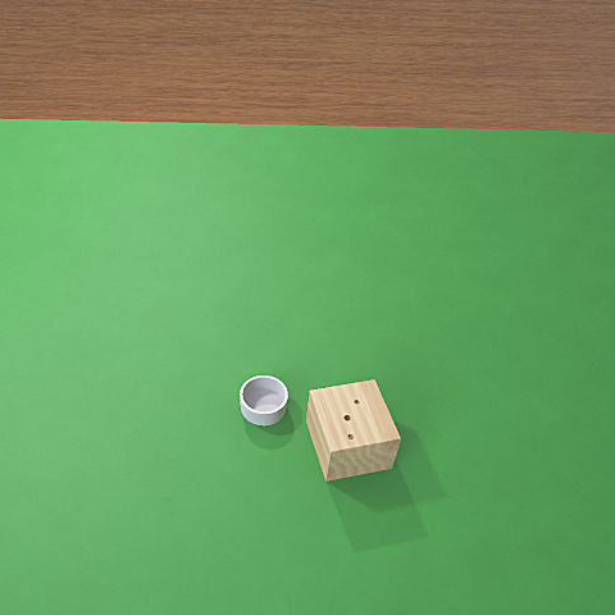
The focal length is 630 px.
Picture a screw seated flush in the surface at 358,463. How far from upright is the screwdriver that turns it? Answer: approx. 90°
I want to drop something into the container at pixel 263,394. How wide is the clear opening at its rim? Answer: approx. 40 mm
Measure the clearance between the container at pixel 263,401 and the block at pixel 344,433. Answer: approx. 21 mm
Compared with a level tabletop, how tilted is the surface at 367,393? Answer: approx. 0°
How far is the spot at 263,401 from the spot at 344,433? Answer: approx. 103 mm
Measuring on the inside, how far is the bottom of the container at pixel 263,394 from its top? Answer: approx. 16 mm
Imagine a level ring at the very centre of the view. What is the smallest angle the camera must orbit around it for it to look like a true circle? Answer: approx. 45°
